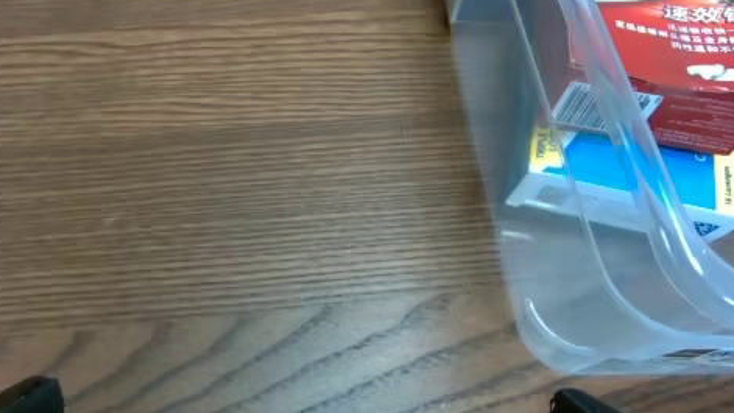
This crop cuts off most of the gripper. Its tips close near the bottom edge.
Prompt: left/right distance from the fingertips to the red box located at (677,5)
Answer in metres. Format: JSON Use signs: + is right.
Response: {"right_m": 0.140}

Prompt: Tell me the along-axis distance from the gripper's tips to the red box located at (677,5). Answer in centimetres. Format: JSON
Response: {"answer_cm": 13.4}

